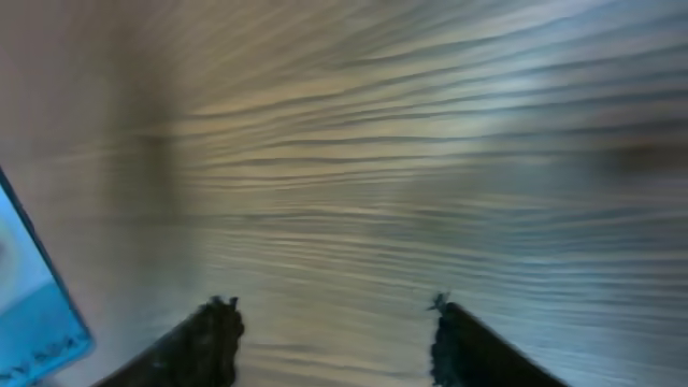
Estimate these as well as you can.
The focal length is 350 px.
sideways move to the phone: Left 7 inches.
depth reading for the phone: 8 inches.
